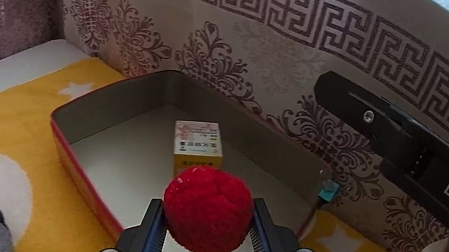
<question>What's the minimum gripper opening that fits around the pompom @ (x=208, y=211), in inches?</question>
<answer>approx. 1.5 in</answer>
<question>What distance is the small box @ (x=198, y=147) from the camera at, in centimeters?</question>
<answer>approx. 24.5 cm</answer>
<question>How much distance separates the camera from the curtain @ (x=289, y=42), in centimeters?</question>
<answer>approx. 20.2 cm</answer>
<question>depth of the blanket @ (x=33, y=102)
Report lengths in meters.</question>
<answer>approx. 0.330 m</answer>
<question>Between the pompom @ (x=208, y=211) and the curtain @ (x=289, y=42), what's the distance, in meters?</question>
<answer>approx. 0.165 m</answer>
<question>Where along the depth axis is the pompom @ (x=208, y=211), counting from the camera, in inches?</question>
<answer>approx. 3.9 in</answer>
